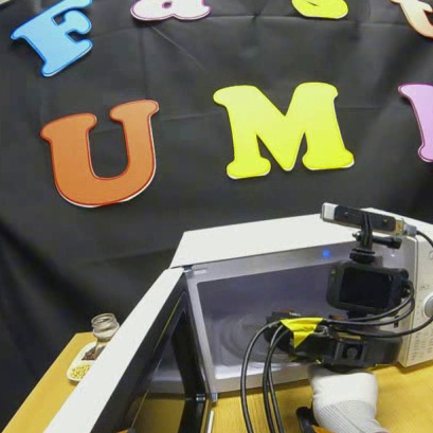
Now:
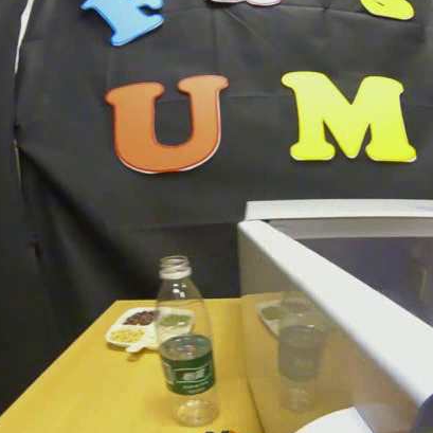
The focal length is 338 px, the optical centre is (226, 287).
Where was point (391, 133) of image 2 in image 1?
[327, 140]
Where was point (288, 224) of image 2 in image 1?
[209, 267]
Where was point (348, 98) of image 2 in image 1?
[281, 109]
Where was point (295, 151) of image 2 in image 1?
[231, 170]
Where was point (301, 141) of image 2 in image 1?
[236, 159]
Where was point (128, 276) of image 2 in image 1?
[85, 310]
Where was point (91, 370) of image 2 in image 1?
[56, 405]
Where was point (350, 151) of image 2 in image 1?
[287, 164]
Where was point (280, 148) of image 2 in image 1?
[216, 168]
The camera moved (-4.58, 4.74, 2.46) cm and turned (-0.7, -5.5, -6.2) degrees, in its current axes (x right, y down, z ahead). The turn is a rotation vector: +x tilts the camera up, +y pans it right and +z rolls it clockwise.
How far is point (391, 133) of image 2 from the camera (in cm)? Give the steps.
Same point in image 1: (327, 140)
Lens distortion: too large to triangulate
Depth by eye ≈ 73.2 cm
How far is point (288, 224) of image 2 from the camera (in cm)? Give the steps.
Same point in image 1: (209, 267)
Lens distortion: too large to triangulate
Depth by eye ≈ 36.9 cm
